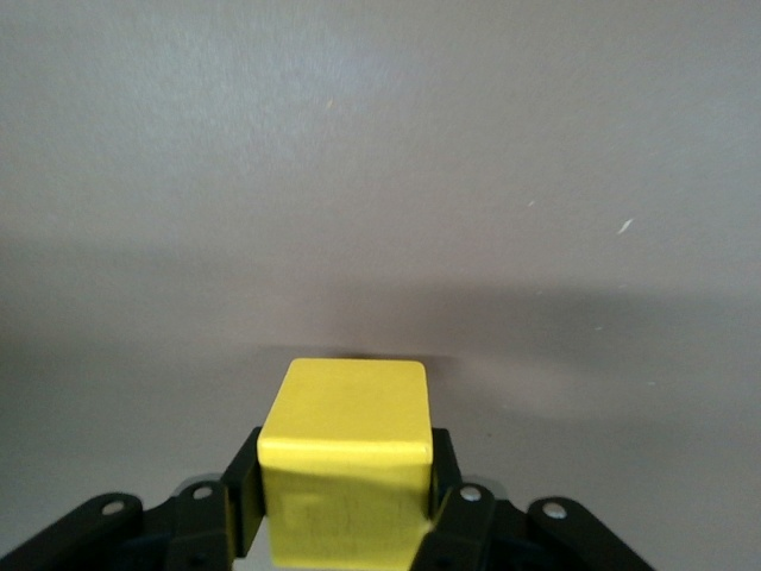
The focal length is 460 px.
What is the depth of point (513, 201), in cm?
18.7
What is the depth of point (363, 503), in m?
0.131
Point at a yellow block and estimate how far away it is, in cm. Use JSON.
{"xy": [345, 439], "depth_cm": 12.9}
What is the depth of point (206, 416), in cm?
21.2
